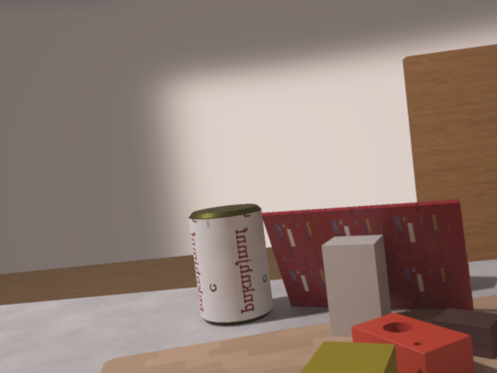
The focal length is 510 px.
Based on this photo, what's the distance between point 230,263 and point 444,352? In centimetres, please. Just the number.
22.1
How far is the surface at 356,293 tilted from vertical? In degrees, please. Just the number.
0
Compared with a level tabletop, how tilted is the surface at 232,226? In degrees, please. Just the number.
90
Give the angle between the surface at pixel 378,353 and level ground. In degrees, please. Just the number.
0
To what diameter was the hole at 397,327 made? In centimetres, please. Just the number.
2.1
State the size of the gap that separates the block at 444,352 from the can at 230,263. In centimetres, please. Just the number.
14.1
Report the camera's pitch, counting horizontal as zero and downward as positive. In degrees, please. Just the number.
3
